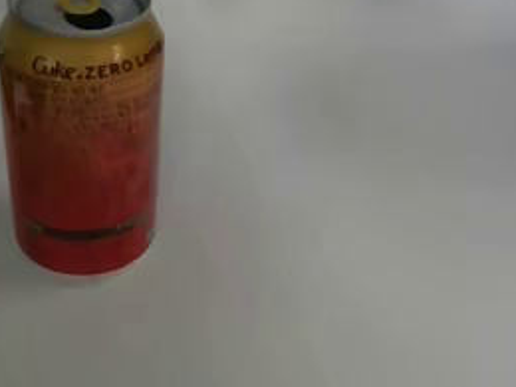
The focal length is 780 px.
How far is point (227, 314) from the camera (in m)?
0.339
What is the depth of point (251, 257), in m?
0.369
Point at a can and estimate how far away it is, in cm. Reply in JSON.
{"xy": [80, 74], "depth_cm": 28.2}
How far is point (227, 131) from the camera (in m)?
0.450
